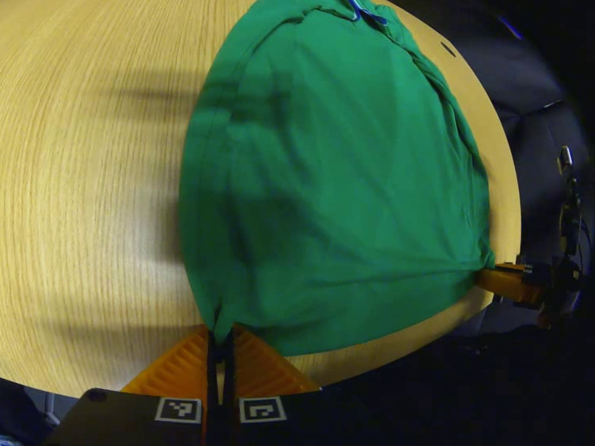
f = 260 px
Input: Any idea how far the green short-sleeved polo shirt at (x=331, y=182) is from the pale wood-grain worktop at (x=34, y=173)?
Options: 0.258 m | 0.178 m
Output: 0.178 m
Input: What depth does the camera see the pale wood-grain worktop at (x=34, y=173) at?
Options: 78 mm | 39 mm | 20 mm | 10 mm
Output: 78 mm
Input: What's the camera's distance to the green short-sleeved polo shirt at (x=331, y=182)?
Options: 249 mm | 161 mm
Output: 161 mm
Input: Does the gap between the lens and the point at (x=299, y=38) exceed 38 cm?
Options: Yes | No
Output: No
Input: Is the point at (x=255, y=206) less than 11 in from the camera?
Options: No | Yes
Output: Yes
